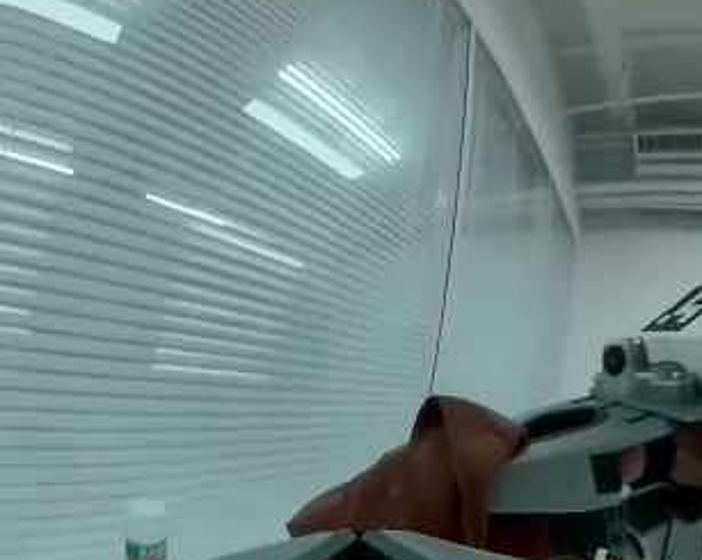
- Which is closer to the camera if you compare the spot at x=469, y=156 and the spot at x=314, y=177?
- Pretty sure it's the spot at x=314, y=177.
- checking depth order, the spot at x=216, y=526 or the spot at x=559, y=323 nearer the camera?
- The spot at x=216, y=526, I think.
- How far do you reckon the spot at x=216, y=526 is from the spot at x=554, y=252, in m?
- I get 1.383 metres.
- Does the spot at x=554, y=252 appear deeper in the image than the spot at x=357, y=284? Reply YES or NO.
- YES
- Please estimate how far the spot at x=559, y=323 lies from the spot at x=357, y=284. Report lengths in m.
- Close to 1.223 metres.
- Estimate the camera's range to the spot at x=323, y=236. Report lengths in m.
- That's 0.439 metres.
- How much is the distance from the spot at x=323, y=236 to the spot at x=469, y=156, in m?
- They're about 0.426 metres apart.
